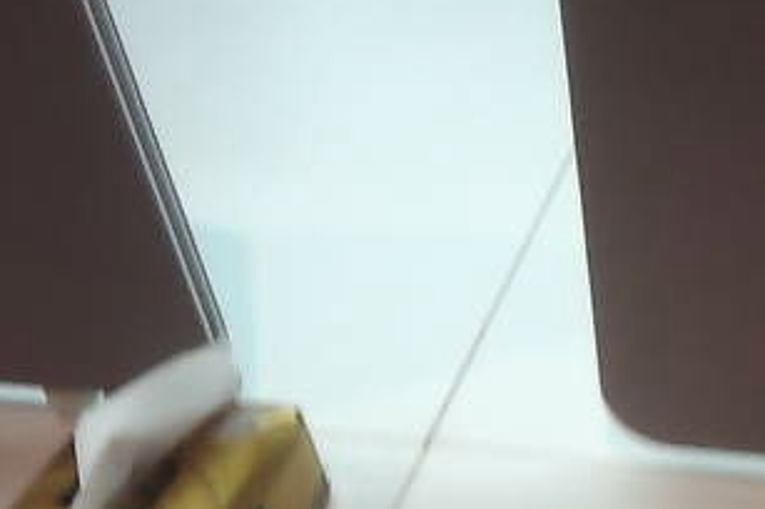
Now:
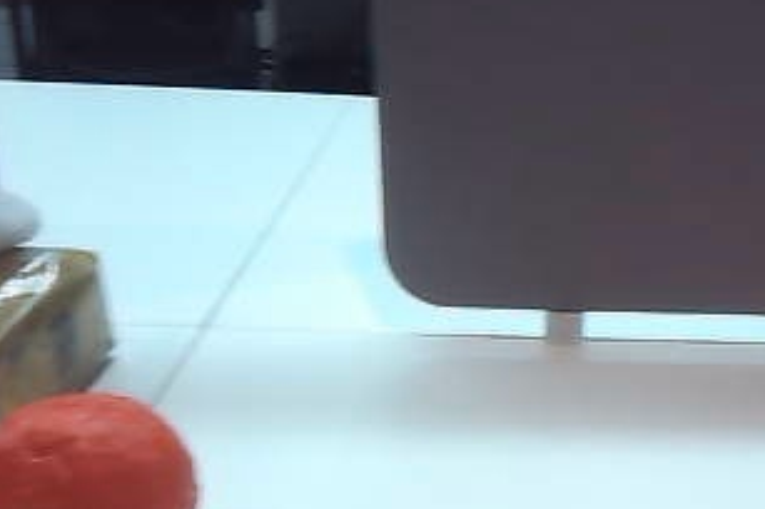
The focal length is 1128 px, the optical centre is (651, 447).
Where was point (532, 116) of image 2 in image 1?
out of view
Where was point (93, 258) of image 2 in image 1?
[295, 416]
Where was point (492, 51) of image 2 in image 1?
[724, 193]
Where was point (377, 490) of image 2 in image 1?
out of view
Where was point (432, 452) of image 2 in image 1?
out of view
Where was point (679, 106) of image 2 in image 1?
out of view
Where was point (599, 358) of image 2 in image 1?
out of view
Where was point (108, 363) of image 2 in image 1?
out of view
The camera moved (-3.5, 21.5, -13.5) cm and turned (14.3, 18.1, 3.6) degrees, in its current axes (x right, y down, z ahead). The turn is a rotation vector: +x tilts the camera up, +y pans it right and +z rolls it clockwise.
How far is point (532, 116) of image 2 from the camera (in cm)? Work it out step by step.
Match in image 1: out of view, so can't triangulate
Depth by eye ≈ 59.2 cm
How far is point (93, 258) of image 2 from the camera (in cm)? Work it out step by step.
Match in image 1: (295, 416)
Lens distortion: small
With the camera's turn undone = (295, 416) rotated by (-14.3, -18.1, -3.6) degrees = (-170, 765)
Disparity in y = 765 − 258 = 507 px
Pixels from centre = 765 − 447 = 318 px
Depth = (focal length × move down − pixels from centre × move ahead) ÷ disparity = (1128 × 21.5 − 318 × (-13.5)) ÷ 507 = (24252 − (-4293)) ÷ 507 = 28545 ÷ 507 = 56.3 cm
